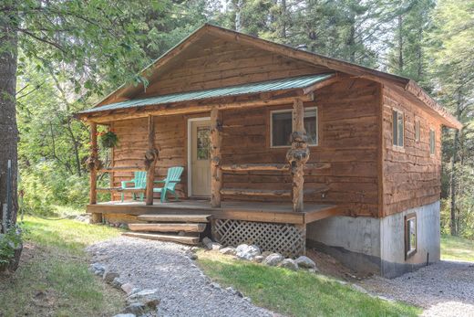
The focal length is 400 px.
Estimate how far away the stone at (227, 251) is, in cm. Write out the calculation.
Edge pixels: (219, 250), (235, 251)
Real size ≈ 29.1 cm
Size in pixels = √((235 − 219)² + (251 − 250)²) = 16 px
Depth = focal length × real size / size in pixels = 400 × 29.1 / 16 = 727.5 cm
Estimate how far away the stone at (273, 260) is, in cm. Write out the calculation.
Edge pixels: (263, 260), (283, 259)
Real size ≈ 32.5 cm
Size in pixels = √((283 − 263)² + (260 − 259)²) = 20 px
Depth = focal length × real size / size in pixels = 400 × 32.5 / 20 = 650.0 cm
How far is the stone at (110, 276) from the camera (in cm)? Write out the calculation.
Edge pixels: (103, 276), (119, 276)
Real size ≈ 20.5 cm
Size in pixels = 119 − 103 = 16 px
Depth = focal length × real size / size in pixels = 400 × 20.5 / 16 = 512.5 cm
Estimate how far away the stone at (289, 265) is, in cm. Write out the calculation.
Edge pixels: (279, 263), (298, 268)
Real size ≈ 31.6 cm
Size in pixels = √((298 − 279)² + (268 − 263)²) = 20 px
Depth = focal length × real size / size in pixels = 400 × 31.6 / 20 = 632.0 cm
